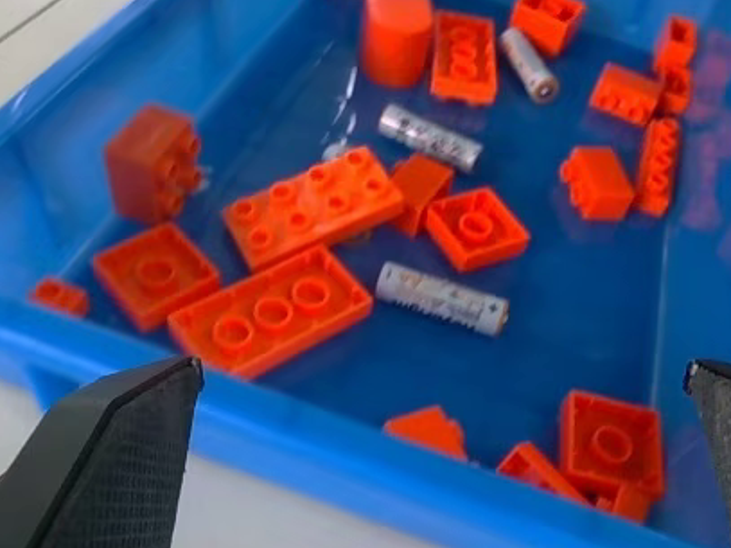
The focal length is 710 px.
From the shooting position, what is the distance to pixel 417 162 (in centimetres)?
28.3

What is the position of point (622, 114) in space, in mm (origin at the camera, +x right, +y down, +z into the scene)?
(123, -76, 341)

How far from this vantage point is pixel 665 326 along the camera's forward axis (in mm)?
254

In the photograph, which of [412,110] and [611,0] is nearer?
[412,110]

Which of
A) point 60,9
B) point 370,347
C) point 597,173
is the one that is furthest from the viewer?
point 60,9

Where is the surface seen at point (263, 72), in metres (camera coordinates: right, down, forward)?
(-0.047, -0.091, 0.329)

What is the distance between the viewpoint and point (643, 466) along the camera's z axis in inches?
8.01

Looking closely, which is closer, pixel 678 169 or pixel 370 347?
pixel 370 347

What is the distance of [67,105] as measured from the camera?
8.68 inches

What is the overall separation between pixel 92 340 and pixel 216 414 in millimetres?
37

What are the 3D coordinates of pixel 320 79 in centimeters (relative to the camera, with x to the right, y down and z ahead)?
(-2.1, -9.0, 34.0)

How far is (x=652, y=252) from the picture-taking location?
28.3 centimetres

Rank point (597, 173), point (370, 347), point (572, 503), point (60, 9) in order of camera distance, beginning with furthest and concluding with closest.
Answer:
point (60, 9) → point (597, 173) → point (370, 347) → point (572, 503)

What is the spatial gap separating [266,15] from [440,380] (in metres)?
0.197

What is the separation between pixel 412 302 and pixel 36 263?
122 millimetres

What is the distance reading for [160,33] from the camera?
257 mm

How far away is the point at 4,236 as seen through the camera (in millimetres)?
210

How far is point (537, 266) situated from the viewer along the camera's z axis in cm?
27.2

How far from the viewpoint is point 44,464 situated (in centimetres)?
6.6

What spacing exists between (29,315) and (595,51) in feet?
1.078

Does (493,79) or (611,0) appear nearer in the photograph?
(493,79)

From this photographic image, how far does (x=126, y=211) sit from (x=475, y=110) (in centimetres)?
16.7

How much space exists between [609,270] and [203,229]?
0.510 feet
